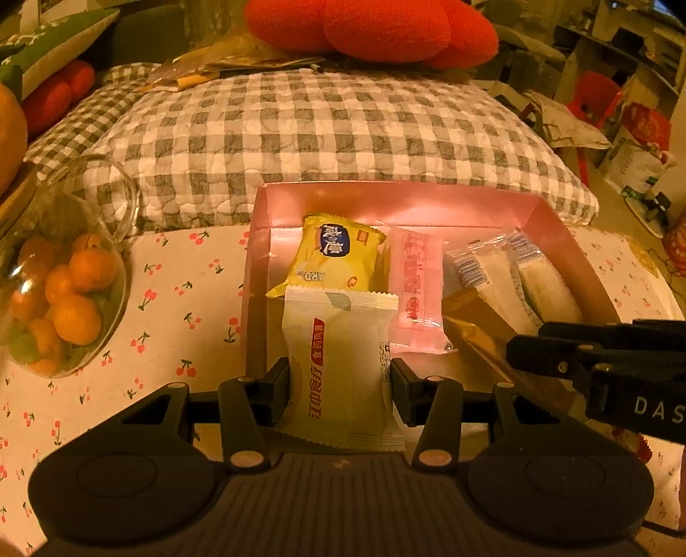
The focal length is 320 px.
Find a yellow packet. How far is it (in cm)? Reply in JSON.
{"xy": [337, 252], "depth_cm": 20.9}
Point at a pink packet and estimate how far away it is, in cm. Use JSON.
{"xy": [415, 271], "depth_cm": 19.6}
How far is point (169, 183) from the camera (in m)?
0.222
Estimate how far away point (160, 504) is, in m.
0.042
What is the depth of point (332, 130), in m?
0.244
